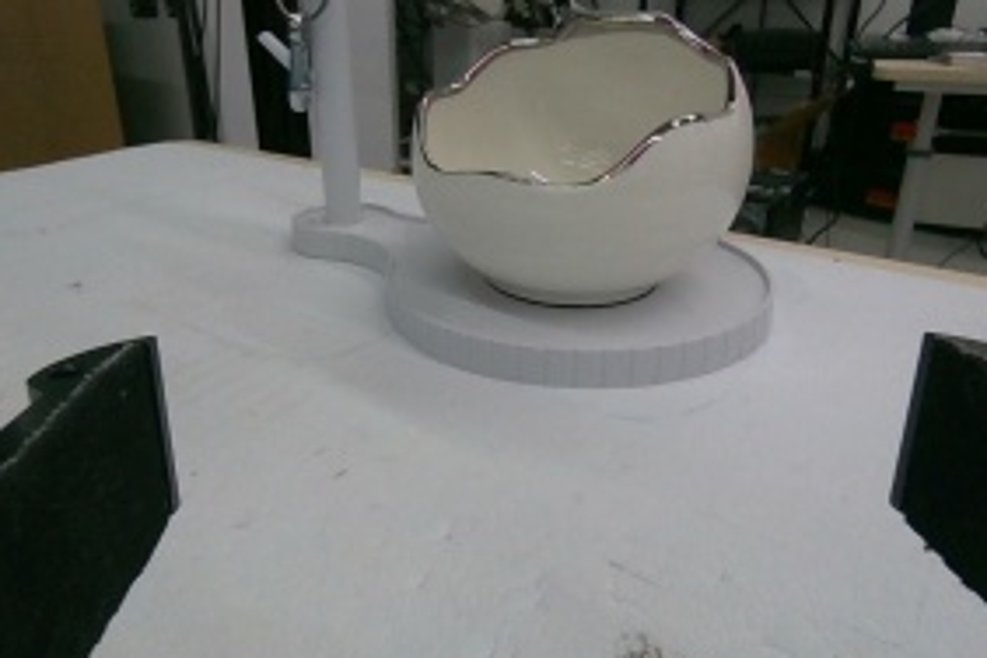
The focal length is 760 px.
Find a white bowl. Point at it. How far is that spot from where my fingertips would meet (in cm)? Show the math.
Where the fingertips would meet: pixel (510, 379), depth ≈ 11.2 cm
White bowl: pixel (582, 145), depth ≈ 35.1 cm
Ahead = object depth - fingertip depth = 35.1 - 11.2 = 23.9 cm
Right of the fingertips ≈ 5.2 cm
Down from the fingertips ≈ -9.4 cm
Total distance = sqrt(ahead^2 + right^2 + down^2) = sqrt(23.9^2 + 5.2^2 + (-9.4)^2) = 26.2 cm
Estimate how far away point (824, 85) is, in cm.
266.1
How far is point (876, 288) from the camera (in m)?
0.348
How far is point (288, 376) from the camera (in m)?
0.284
